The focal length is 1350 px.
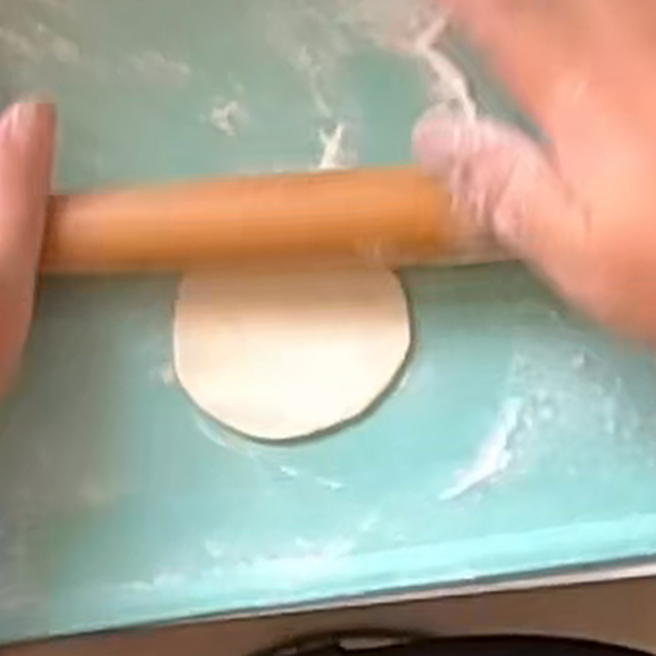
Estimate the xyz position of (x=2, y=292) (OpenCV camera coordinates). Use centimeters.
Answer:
(-8.2, -0.9, 33.5)

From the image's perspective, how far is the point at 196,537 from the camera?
1.214ft

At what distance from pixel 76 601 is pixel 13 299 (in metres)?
0.09

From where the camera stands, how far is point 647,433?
375 millimetres

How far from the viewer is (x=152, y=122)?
0.38m

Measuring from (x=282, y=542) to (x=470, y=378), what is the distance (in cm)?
6.8

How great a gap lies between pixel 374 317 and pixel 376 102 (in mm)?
60

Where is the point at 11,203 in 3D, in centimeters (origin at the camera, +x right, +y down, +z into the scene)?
(-8.1, -3.2, 34.1)

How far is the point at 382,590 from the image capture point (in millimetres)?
364

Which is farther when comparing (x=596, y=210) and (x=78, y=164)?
(x=78, y=164)

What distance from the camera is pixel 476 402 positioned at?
0.38 m

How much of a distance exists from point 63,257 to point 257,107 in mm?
71

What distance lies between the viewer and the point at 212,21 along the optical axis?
38.6cm

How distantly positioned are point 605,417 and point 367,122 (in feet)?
0.34

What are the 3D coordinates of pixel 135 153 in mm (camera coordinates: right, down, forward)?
(-55, -49, 381)

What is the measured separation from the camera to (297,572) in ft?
1.20

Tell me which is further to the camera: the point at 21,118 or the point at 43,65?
the point at 43,65

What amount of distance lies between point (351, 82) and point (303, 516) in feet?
0.40

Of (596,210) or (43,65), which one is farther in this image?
(43,65)

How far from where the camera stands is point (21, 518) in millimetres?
372

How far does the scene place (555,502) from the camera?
37.3cm
